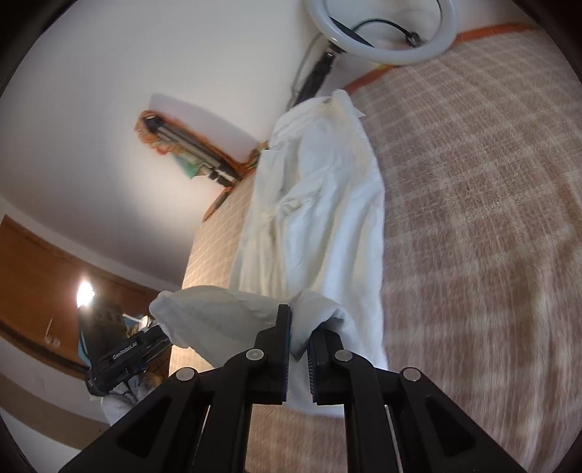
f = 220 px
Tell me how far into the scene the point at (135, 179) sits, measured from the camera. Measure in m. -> 0.658 m
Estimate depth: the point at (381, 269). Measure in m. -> 0.179 m
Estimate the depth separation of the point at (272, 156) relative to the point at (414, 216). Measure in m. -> 0.226 m
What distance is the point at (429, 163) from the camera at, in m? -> 0.175 m
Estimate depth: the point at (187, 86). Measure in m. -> 0.364 m
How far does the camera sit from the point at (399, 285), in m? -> 0.163 m
